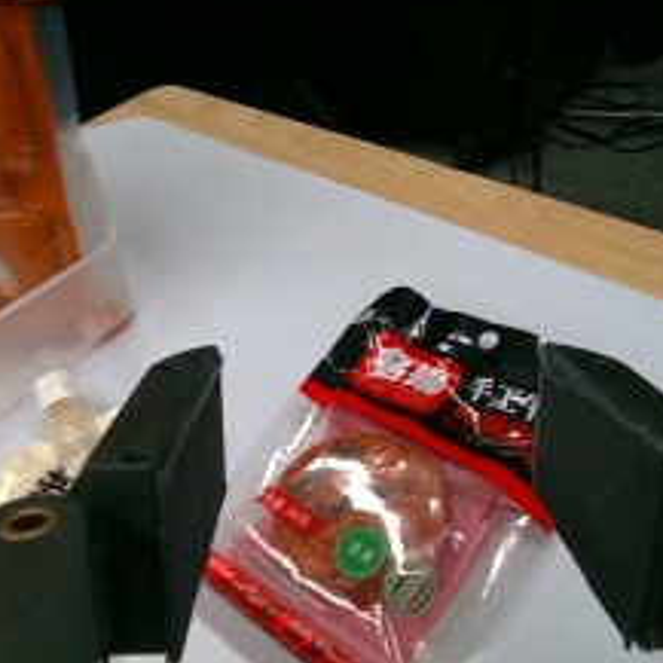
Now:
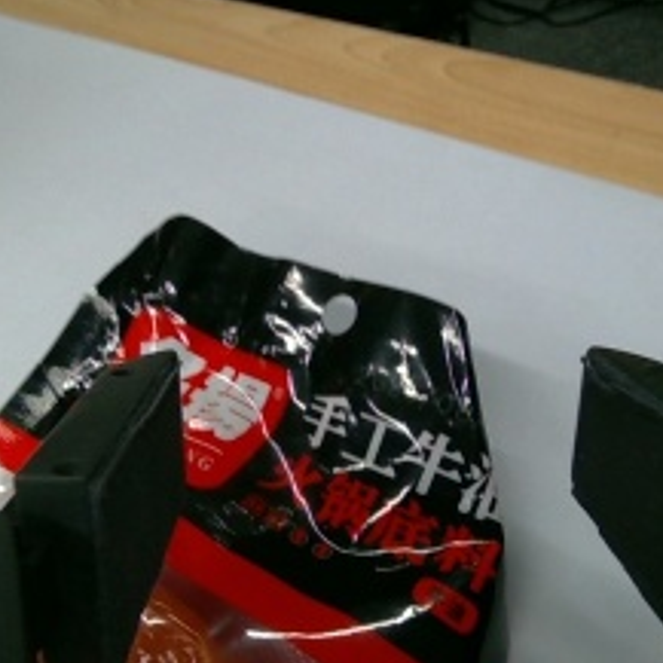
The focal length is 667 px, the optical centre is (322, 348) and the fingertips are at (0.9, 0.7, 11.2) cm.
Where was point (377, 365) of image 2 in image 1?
[508, 364]
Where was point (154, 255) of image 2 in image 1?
[387, 305]
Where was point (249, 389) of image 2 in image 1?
[439, 373]
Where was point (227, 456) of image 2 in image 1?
[431, 401]
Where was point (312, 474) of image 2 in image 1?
[475, 411]
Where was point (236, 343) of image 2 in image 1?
[432, 351]
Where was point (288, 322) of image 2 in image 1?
[460, 342]
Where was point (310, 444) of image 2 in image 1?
[471, 398]
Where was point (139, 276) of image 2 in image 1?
[378, 315]
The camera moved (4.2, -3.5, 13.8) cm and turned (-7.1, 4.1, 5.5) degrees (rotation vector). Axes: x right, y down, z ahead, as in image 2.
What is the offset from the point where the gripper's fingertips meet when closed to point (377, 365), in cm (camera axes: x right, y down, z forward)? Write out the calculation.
In image 1: (508, 364)
Lens distortion: small
Corrected for the turn = (508, 364) rotated by (7.1, -4.1, -5.5) degrees = (455, 266)
Disparity in y = 266 − 365 = -99 px
Pixels from centre = 266 − 348 = -82 px
Depth = (focal length × move down − pixels from centre × move ahead) ÷ disparity = (667 × (-3.5) − (-82) × 13.8) ÷ (-99) = (-2334.5 − (-1131.6)) ÷ (-99) = -1202.9 ÷ (-99) = 12.2 cm
Right of the camera = (x − centre x) × depth ÷ focal length = (377 − 322) × 12.2 ÷ 667 = 1.0 cm
Down from the camera = (y − centre y) × depth ÷ focal length = (365 − 348) × 12.2 ÷ 667 = 0.3 cm
From the fingertips = (right, down, depth) − fingertips = (1.0, 0.3, 12.2) − (0.9, 0.7, 11.2) = (0.1, -0.4, 1.0) cm
Between the fingers? maybe
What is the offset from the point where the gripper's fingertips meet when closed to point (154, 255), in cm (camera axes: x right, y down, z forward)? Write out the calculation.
In image 1: (387, 305)
Lens distortion: small
Corrected for the turn = (387, 305) rotated by (7.1, -4.1, -5.5) degrees = (331, 218)
Disparity in x = 331 − 154 = 177 px
Pixels from centre = 331 − 322 = 9 px
Depth = (focal length × move right − pixels from centre × move ahead) ÷ disparity = (667 × 4.2 − 9 × 13.8) ÷ 177 = (2801.4 − 124.2) ÷ 177 = 2677.2 ÷ 177 = 15.1 cm
Right of the camera = (x − centre x) × depth ÷ focal length = (154 − 322) × 15.1 ÷ 667 = -3.8 cm
Down from the camera = (y − centre y) × depth ÷ focal length = (255 − 348) × 15.1 ÷ 667 = -2.1 cm
From the fingertips = (right, down, depth) − fingertips = (-3.8, -2.1, 15.1) − (0.9, 0.7, 11.2) = (-4.7, -2.8, 3.9) cm
Between the fingers? no
